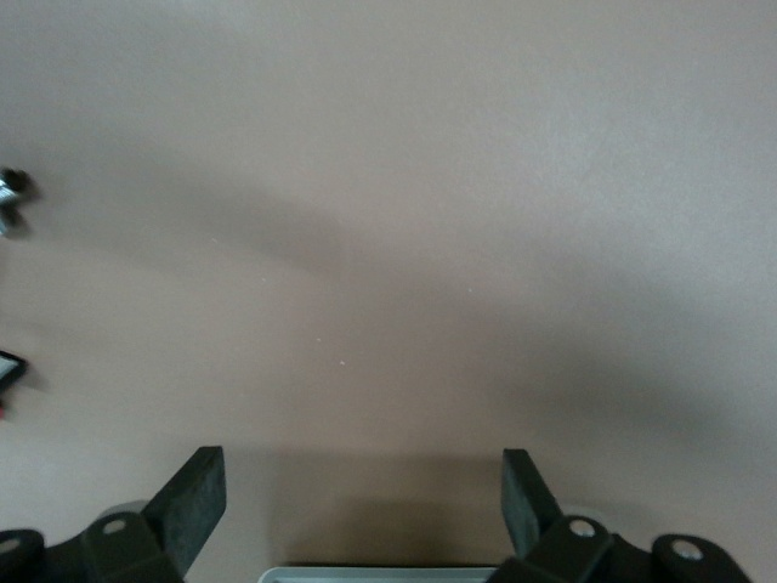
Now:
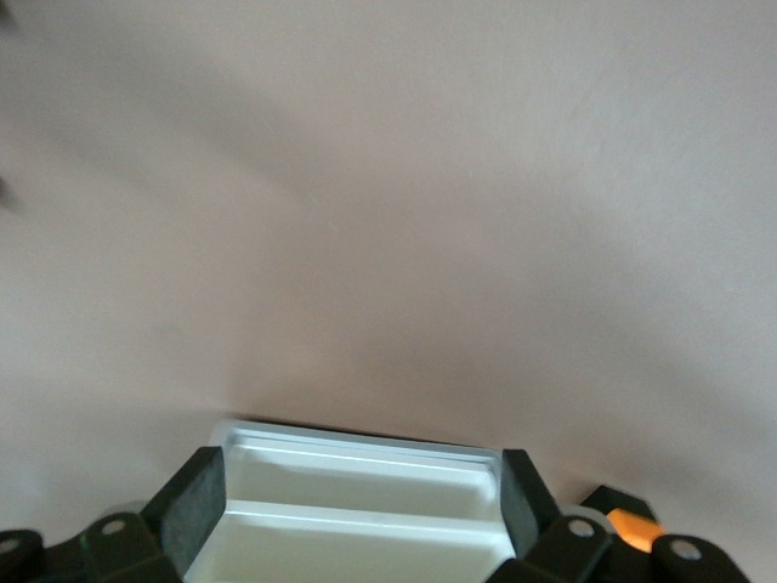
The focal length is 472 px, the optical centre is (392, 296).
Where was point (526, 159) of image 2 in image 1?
[525, 270]
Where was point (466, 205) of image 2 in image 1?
[473, 323]
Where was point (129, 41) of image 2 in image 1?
[132, 229]
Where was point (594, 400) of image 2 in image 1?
[660, 503]
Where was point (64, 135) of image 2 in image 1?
[84, 317]
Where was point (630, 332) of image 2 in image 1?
[683, 425]
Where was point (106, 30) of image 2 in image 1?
[112, 224]
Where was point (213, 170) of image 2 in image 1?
[219, 327]
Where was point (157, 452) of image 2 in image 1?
out of view
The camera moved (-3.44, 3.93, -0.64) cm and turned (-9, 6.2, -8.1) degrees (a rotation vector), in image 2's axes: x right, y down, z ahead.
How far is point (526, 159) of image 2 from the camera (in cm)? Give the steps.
Match in image 1: (525, 270)
Lens distortion: small
Without the rotation = (525, 270) rotated by (9, -6.2, 8.1) degrees = (481, 212)
Shift in y = 212 - 159 = 53 px
Pixels from centre = 212 - 296 = -84 px
Depth = (focal length * move down - pixels from centre * move ahead) / shift = (472 * 3.93 - (-84) * (-0.64)) / 53 = (1854.96 - 53.76) / 53 = 1801.2 / 53 = 34.0 cm
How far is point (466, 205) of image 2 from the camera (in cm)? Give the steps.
Match in image 1: (473, 323)
Lens distortion: small
Without the rotation = (473, 323) rotated by (9, -6.2, 8.1) degrees = (422, 256)
Shift in y = 256 - 205 = 51 px
Pixels from centre = 256 - 296 = -40 px
Depth = (focal length * move down - pixels from centre * move ahead) / shift = (472 * 3.93 - (-40) * (-0.64)) / 51 = (1854.96 - 25.6) / 51 = 1829.36 / 51 = 35.9 cm
